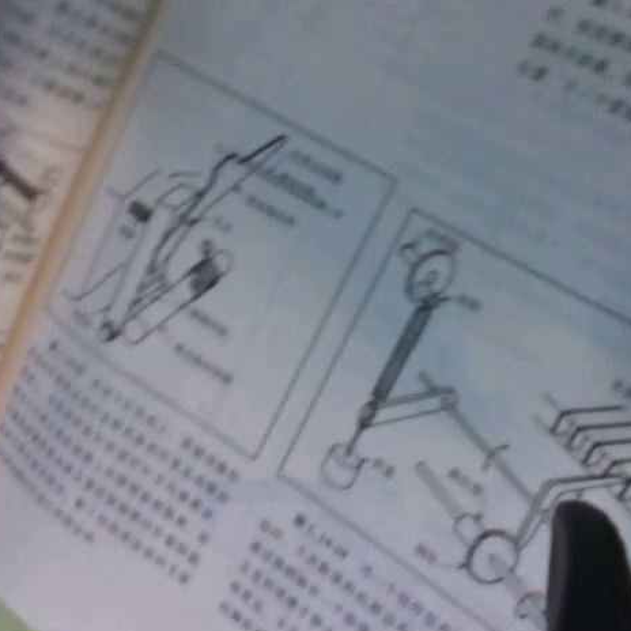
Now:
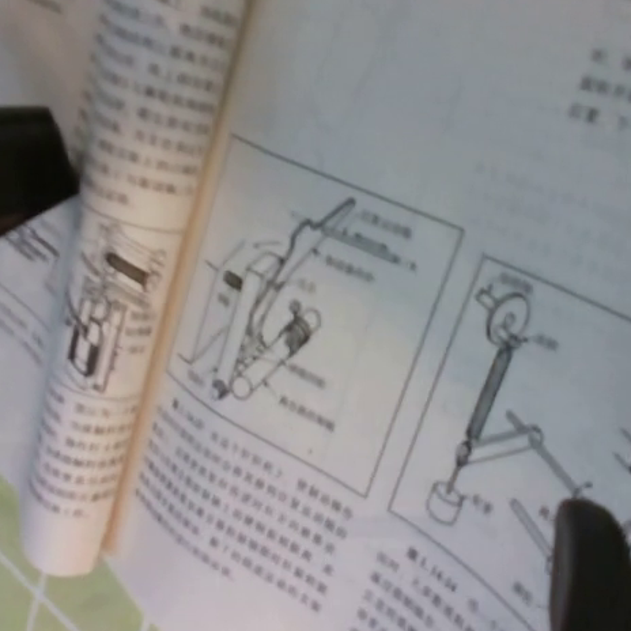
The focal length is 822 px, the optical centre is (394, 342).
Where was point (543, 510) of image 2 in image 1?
[453, 473]
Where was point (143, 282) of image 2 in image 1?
[31, 200]
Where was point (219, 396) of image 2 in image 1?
[108, 339]
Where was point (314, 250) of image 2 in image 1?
[236, 187]
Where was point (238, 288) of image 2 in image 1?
[145, 221]
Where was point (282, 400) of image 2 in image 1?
[177, 348]
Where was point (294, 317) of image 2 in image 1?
[204, 258]
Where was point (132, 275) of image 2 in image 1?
[20, 191]
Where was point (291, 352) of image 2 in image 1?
[195, 296]
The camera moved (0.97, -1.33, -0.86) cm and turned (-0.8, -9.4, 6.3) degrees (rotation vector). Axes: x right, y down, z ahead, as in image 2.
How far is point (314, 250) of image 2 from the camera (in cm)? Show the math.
Match in image 1: (236, 187)
Lens distortion: small
Without the rotation = (236, 187) rotated by (0.8, 9.4, -6.3) degrees = (356, 189)
Parallax in y = 189 - 250 = -61 px
Pixels from centre = 189 - 342 = -153 px
Depth = (focal length * move down - pixels from centre * move ahead) / parallax = (822 * (-1.33) - (-153) * (-0.86)) / (-61) = (-1093.26 - 131.58) / (-61) = -1224.84 / (-61) = 20.1 cm
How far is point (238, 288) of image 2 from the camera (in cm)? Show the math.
Match in image 1: (145, 221)
Lens distortion: small
Without the rotation = (145, 221) rotated by (0.8, 9.4, -6.3) degrees = (274, 234)
Parallax in y = 234 - 288 = -54 px
Pixels from centre = 234 - 342 = -108 px
Depth = (focal length * move down - pixels from centre * move ahead) / parallax = (822 * (-1.33) - (-108) * (-0.86)) / (-54) = (-1093.26 - 92.88) / (-54) = -1186.14 / (-54) = 22.0 cm
